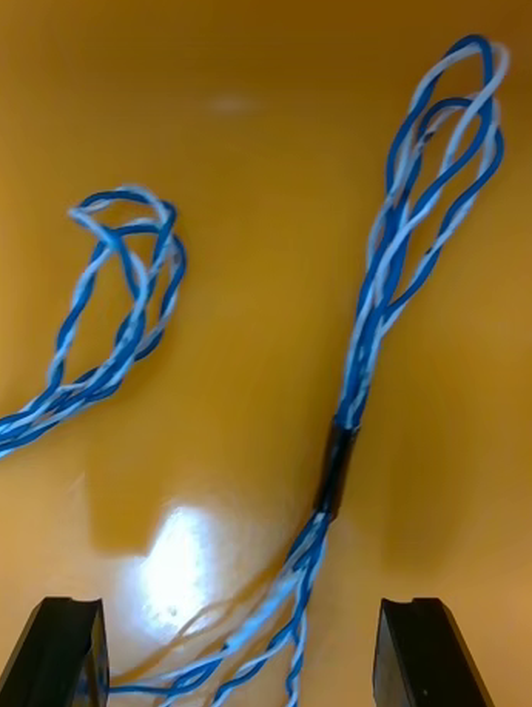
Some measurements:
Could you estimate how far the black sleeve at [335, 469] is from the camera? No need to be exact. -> 11 centimeters.
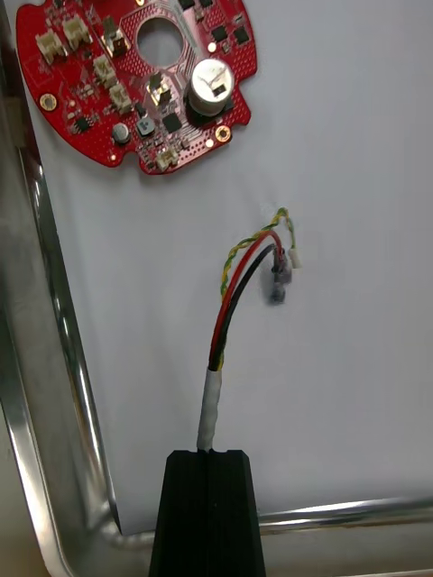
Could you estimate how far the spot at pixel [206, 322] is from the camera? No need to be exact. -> 17 centimeters.
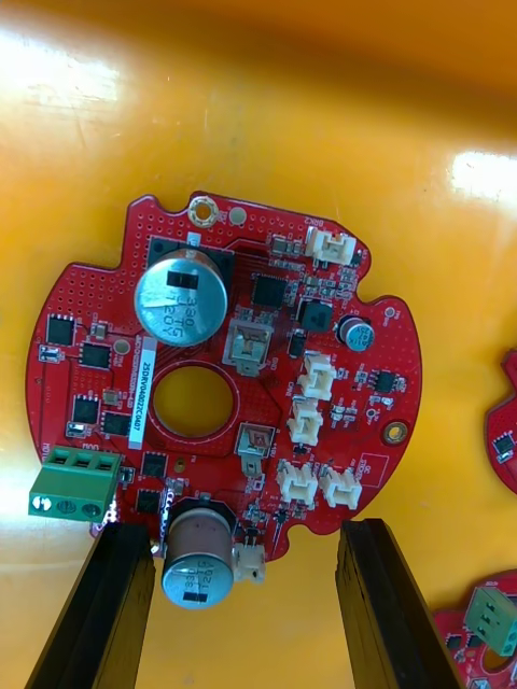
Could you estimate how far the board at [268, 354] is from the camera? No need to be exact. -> 9 centimeters.
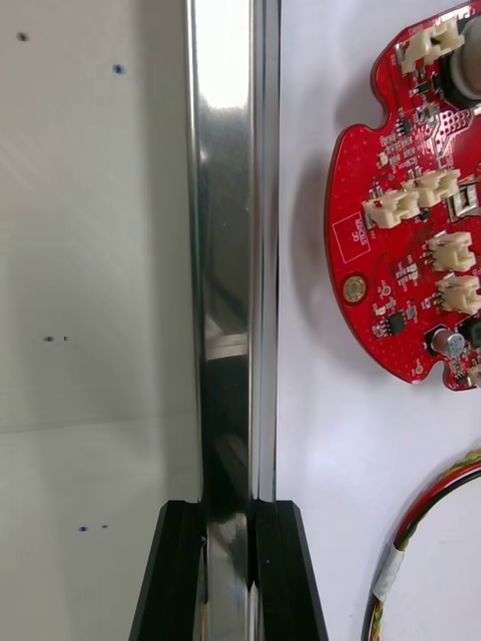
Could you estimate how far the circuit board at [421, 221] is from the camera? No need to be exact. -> 12 centimeters.
